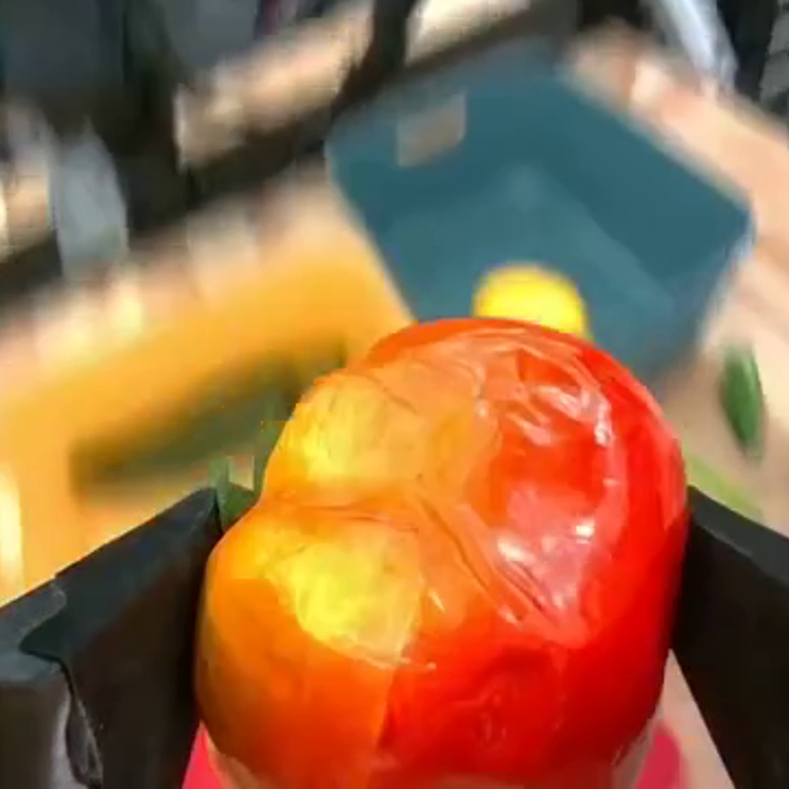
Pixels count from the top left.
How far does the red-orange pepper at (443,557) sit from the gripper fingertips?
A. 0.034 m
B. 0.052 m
A. 0.034 m
